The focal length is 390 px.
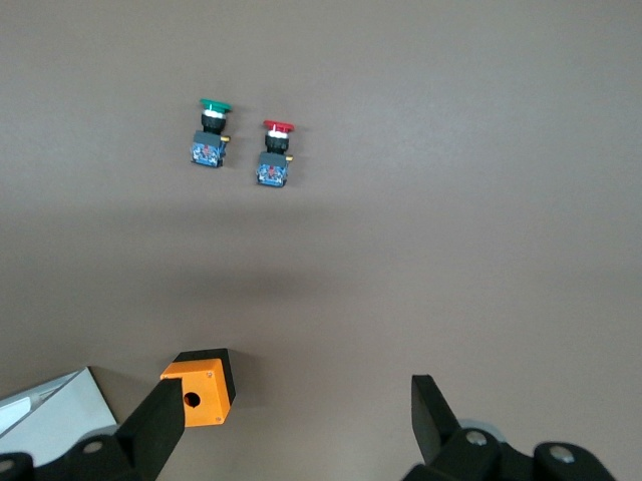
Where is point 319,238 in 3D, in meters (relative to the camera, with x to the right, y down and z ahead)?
(-0.005, -0.004, 0.520)

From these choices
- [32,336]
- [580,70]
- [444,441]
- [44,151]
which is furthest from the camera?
[32,336]

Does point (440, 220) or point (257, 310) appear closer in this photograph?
point (440, 220)

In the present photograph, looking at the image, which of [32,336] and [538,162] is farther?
[32,336]

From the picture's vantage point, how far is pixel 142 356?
0.565m

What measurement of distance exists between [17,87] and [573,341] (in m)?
0.812

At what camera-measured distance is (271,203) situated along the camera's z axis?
513 mm

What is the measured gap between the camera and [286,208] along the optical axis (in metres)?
0.514

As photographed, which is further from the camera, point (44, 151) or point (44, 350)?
point (44, 350)

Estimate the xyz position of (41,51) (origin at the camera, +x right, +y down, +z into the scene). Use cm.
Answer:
(-35.5, -24.0, 48.5)

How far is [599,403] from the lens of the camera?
0.549 m

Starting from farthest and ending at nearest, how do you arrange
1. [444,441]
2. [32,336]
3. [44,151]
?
[32,336], [44,151], [444,441]

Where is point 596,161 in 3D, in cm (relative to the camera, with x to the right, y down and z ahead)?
(34.3, -10.1, 48.3)

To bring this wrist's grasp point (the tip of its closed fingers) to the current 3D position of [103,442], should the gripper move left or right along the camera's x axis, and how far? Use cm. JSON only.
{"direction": "left", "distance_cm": 5.0}

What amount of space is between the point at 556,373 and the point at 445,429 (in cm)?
53.5

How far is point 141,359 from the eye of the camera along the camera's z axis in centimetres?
56.6

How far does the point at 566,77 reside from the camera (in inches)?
18.33

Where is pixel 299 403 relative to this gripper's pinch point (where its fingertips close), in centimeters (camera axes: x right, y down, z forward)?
(-2.5, 17.8, 40.7)

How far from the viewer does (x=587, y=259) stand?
1.668ft

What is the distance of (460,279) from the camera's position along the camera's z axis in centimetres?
52.2

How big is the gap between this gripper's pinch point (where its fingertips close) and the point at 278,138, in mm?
361

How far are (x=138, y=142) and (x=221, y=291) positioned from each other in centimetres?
22.4

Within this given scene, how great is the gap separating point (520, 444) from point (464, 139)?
0.450 m

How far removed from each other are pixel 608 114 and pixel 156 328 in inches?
25.87

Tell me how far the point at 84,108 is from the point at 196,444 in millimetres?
506

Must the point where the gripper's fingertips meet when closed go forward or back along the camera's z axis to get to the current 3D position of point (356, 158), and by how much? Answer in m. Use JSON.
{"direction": "forward", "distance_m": 0.333}

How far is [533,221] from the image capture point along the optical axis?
19.76 inches
